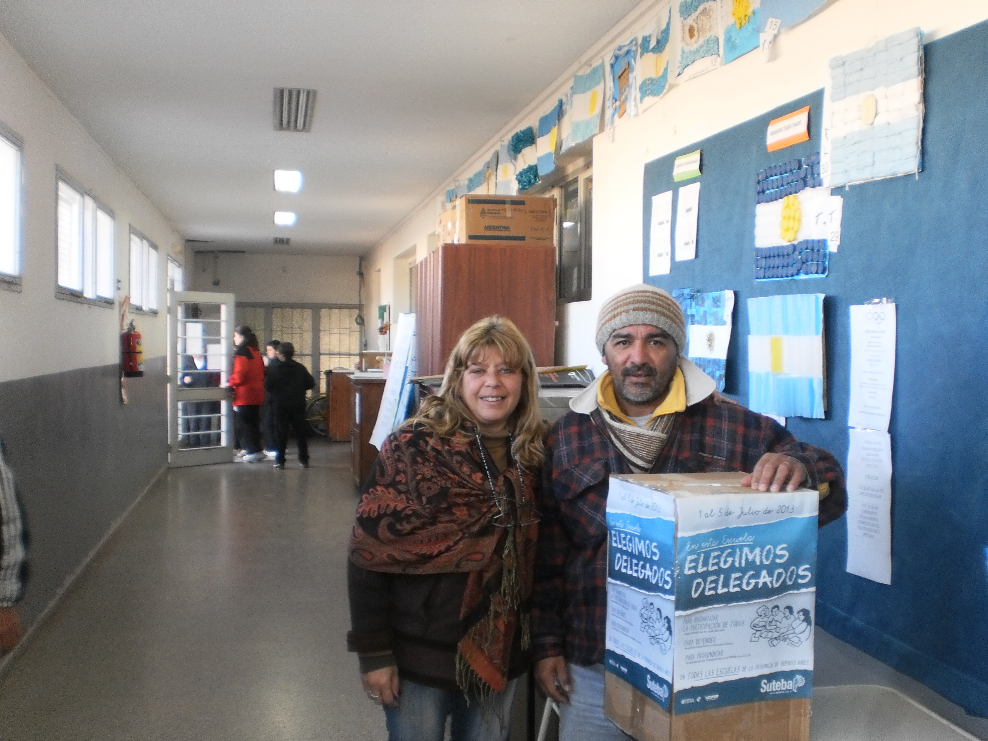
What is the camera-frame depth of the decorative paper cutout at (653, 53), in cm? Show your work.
Edge pixels: (671, 7), (640, 110)
Real size parallel to the image plane ~ 40.3 cm
Size in the image = sqrt((671 - 640)**2 + (110 - 7)**2) = 108 px
Focal length ~ 1130 px
Distance = focal length * real size / size in the image = 1130 * 40.3 / 108 = 421.7 cm
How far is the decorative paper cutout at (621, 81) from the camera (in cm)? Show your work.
Edge pixels: (633, 37), (606, 126)
Real size parallel to the image plane ~ 38.5 cm
Size in the image = sqrt((633 - 606)**2 + (126 - 37)**2) = 93 px
Distance = focal length * real size / size in the image = 1130 * 38.5 / 93 = 467.8 cm
